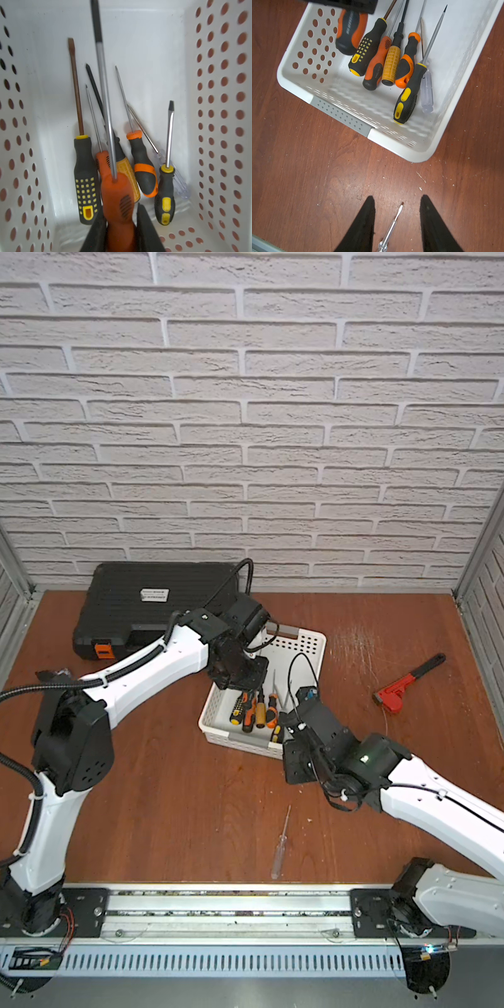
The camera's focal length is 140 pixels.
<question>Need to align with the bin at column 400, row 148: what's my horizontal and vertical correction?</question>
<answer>right by 0.4 centimetres, then up by 0.7 centimetres</answer>
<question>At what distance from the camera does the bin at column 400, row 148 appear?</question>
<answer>13.3 centimetres</answer>
